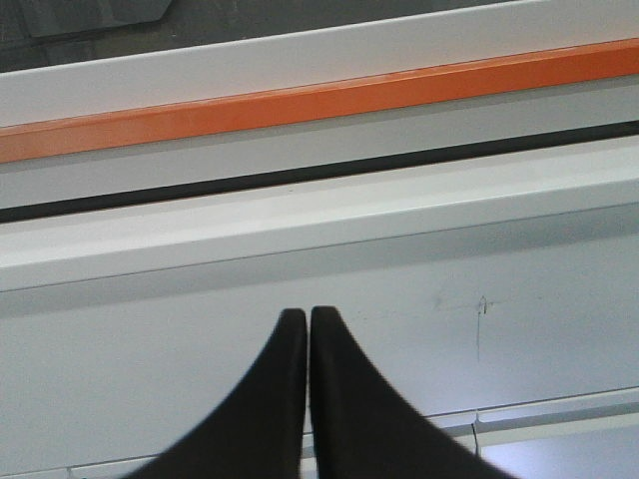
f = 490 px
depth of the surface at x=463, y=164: 37.3 centimetres.
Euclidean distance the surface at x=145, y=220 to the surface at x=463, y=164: 24.1 centimetres.
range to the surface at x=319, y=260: 35.9 centimetres.
